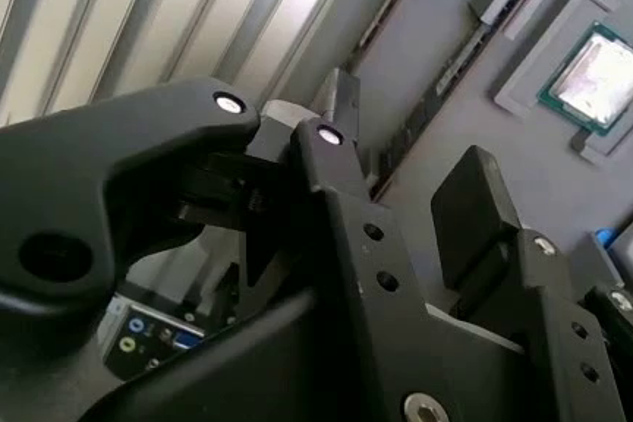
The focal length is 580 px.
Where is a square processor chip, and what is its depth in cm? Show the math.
Pixel: (607, 72)
Endpoints: (571, 119), (627, 46)
Size in pixels = √((627 − 571)² + (119 − 46)²) = 92 px
True size ≈ 3.6 cm
Distance from the camera = focal length × true size ÷ size in pixels = 580 × 3.6 ÷ 92 = 22.7 cm
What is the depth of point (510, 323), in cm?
10.4
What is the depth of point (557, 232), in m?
0.281
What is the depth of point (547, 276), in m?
0.112
